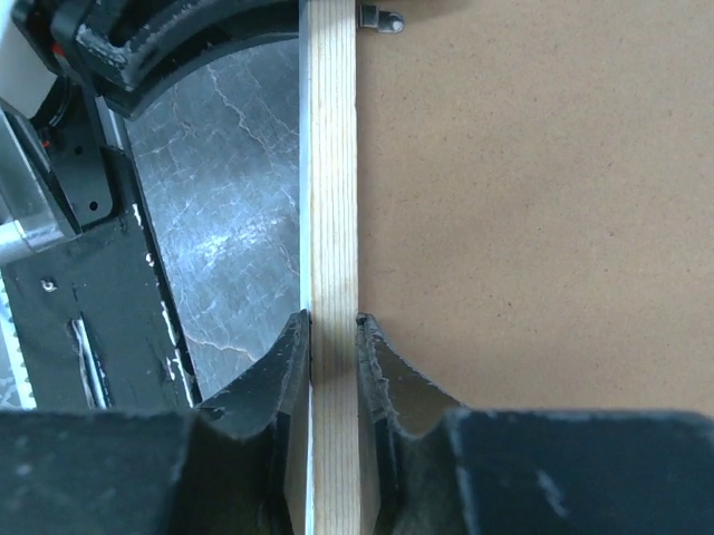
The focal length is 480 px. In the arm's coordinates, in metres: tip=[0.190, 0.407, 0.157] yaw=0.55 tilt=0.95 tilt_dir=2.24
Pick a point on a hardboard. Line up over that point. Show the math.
Hardboard: at (587, 130)
Where the gripper would land: (337, 322)
Gap right in the image: about 0.089 m
Gap up in the image: about 0.070 m
Image right, in the arm's axes = (cos(yaw), sin(yaw)) = (cos(0.55), sin(0.55)) = (0.853, 0.523)
Image up, in the arm's axes = (-sin(yaw), cos(yaw)) = (-0.523, 0.853)
Move = gap right * image right + gap up * image up = 0.089 * (0.853, 0.523) + 0.070 * (-0.523, 0.853) = (0.039, 0.106) m
New position = tip + move = (0.190, 0.407) + (0.039, 0.106) = (0.229, 0.513) m
Distance to move = sqrt(0.039^2 + 0.106^2) = 0.113 m
Lined up before the move (within 0.02 m)? 0.113 >= 0.02, so no
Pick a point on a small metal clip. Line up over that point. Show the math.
Small metal clip: at (386, 21)
Where the gripper would land: (337, 322)
Gap right in the image: about 0.015 m
Gap up in the image: about 0.109 m
Image right, in the arm's axes = (cos(yaw), sin(yaw)) = (cos(0.55), sin(0.55)) = (0.853, 0.523)
Image up, in the arm's axes = (-sin(yaw), cos(yaw)) = (-0.523, 0.853)
Move = gap right * image right + gap up * image up = 0.015 * (0.853, 0.523) + 0.109 * (-0.523, 0.853) = (-0.044, 0.101) m
New position = tip + move = (0.190, 0.407) + (-0.044, 0.101) = (0.146, 0.508) m
Distance to move = sqrt((-0.044)^2 + 0.101^2) = 0.110 m
Lined up before the move (within 0.02 m)? 0.110 >= 0.02, so no
